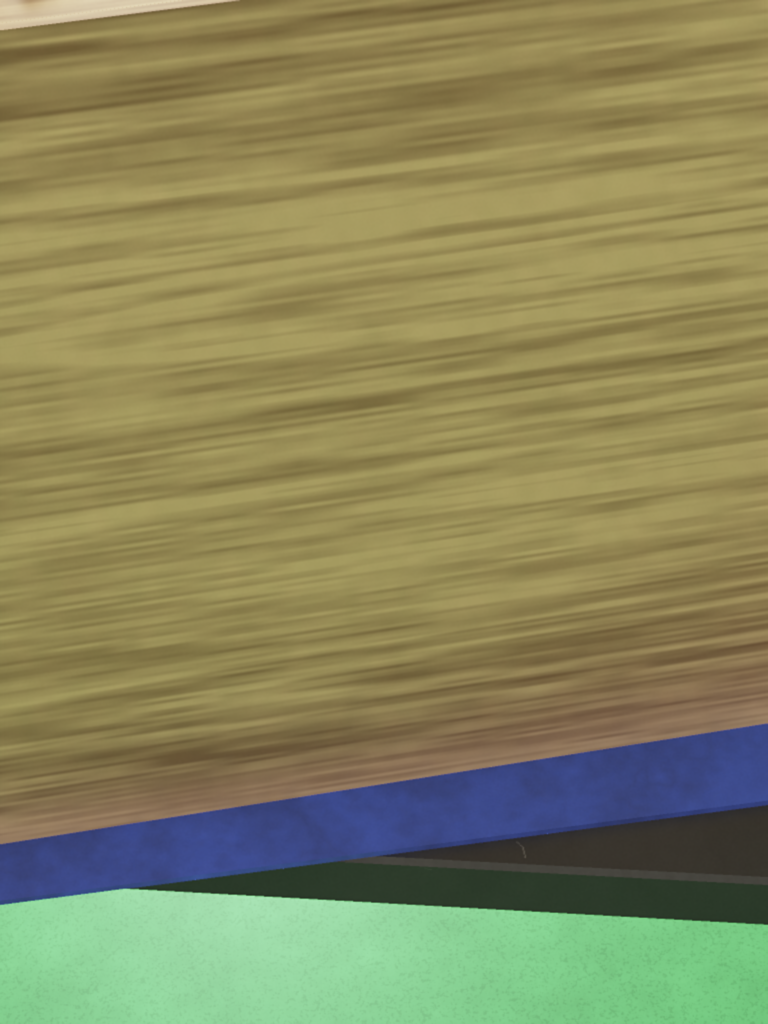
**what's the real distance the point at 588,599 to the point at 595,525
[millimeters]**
35 mm

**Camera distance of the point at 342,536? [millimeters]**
713 mm

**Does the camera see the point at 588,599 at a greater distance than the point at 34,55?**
yes

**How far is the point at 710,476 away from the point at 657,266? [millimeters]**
94 mm

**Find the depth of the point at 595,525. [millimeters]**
728 mm

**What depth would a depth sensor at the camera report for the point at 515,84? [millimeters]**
607 mm

